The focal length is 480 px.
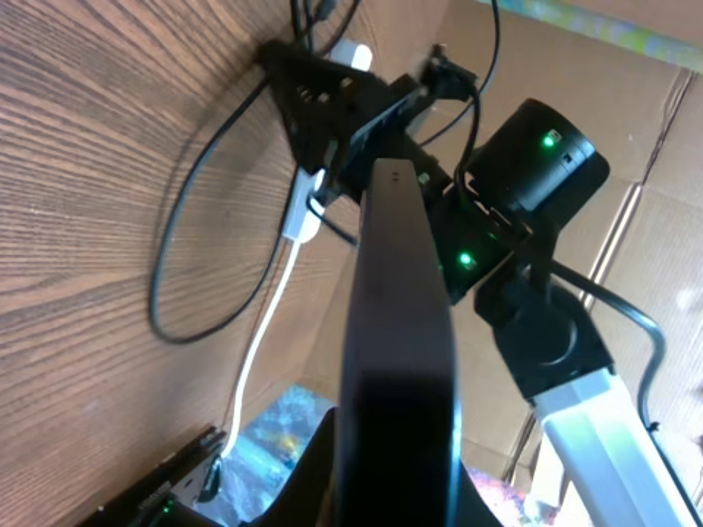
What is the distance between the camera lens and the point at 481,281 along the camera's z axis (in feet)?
1.00

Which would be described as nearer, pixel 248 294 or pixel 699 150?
pixel 248 294

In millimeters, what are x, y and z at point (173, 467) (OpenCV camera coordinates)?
(-166, 191, 447)

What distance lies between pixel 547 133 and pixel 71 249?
0.26 m

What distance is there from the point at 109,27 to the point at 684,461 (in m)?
1.03

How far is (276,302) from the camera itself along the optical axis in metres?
0.56

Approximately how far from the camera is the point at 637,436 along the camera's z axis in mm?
293

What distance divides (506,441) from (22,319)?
0.84m

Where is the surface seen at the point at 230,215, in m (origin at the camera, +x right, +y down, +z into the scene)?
(-0.096, -0.038, 0.382)

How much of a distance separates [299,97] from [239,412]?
40.6 cm

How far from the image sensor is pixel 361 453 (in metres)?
0.06

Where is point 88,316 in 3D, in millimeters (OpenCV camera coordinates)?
(-146, 30, 268)

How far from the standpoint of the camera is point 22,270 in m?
0.21

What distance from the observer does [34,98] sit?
0.19m

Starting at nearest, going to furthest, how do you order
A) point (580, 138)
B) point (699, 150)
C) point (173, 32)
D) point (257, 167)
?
point (173, 32)
point (580, 138)
point (257, 167)
point (699, 150)

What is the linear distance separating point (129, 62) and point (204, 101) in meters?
0.07

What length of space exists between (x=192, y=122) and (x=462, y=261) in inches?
7.23

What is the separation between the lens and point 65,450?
11.55 inches

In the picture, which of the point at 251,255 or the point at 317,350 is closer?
the point at 251,255

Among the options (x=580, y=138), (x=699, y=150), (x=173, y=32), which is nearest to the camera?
(x=173, y=32)

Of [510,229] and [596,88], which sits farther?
[596,88]

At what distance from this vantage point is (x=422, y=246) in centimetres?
8.5

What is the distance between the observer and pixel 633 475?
0.965ft
